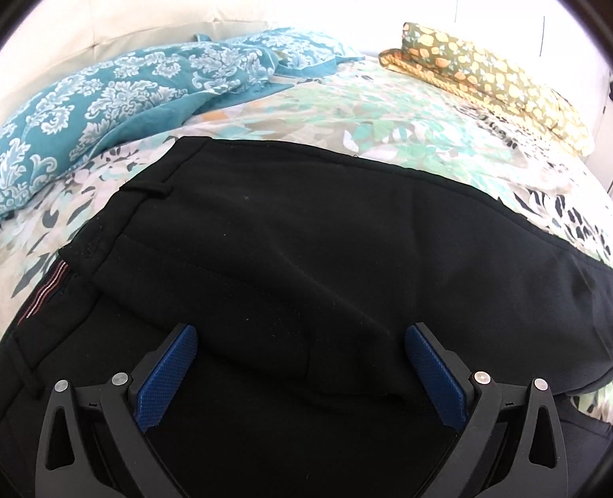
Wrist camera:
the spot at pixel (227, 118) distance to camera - 297 millimeters
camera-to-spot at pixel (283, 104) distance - 339 millimeters
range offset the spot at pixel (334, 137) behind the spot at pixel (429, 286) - 139 millimeters
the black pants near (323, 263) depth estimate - 123 millimeters
